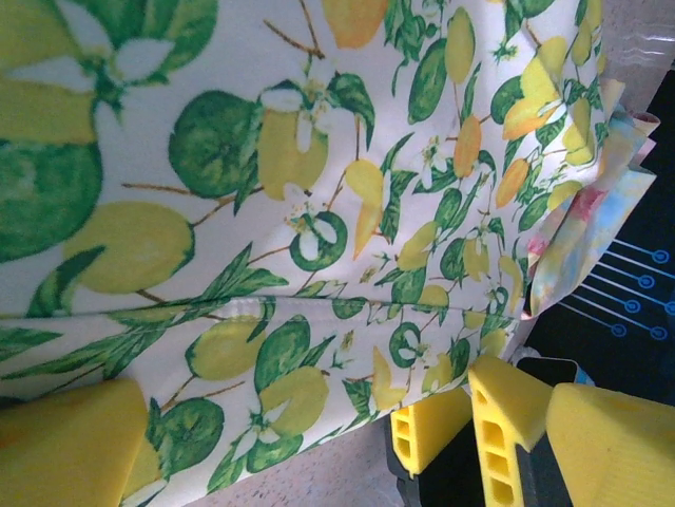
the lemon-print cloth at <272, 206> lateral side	left
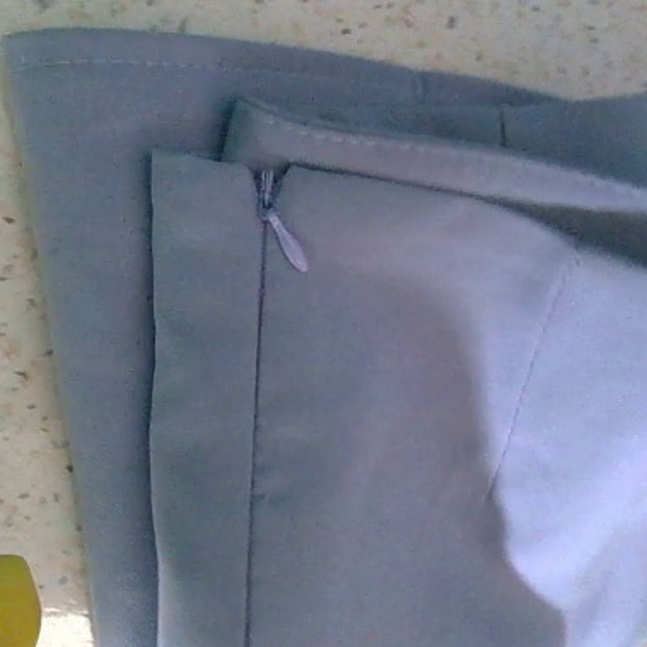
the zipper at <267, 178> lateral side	left
